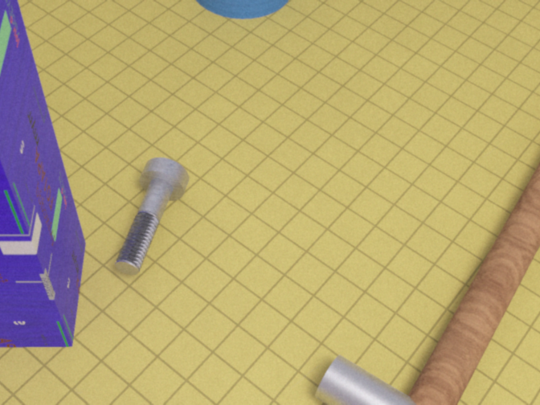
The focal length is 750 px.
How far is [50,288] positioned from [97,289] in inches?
3.13

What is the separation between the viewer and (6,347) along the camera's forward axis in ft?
1.417

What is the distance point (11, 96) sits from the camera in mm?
310

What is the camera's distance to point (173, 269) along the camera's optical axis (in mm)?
468

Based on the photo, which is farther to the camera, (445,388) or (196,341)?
(196,341)

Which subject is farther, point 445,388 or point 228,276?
point 228,276

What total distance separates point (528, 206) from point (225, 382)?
0.221 metres

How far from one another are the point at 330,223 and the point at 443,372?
128 millimetres

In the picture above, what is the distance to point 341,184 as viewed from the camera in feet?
1.685

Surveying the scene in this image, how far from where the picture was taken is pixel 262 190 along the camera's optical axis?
50.8 cm

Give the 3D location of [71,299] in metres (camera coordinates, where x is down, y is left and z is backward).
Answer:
(0.056, 0.115, -0.430)

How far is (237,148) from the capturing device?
0.528 m

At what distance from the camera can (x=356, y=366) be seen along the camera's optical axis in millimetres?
411

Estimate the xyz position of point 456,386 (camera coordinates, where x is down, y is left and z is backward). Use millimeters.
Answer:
(99, -101, -407)

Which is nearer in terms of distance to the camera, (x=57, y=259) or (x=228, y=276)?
(x=57, y=259)

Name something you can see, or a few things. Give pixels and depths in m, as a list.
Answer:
- bolt [160, 191]: 0.475 m

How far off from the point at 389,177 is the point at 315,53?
131 mm

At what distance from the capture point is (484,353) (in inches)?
17.51
